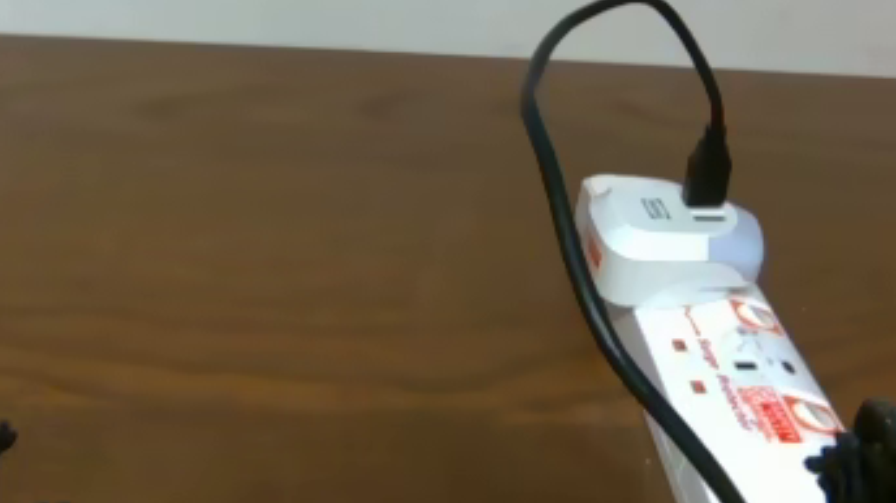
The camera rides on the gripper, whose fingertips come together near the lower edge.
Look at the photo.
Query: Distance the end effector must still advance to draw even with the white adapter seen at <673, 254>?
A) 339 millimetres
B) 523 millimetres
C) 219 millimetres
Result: C
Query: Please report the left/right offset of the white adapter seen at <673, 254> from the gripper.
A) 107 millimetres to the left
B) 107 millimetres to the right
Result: B
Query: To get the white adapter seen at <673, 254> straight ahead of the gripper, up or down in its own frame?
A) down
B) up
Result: A
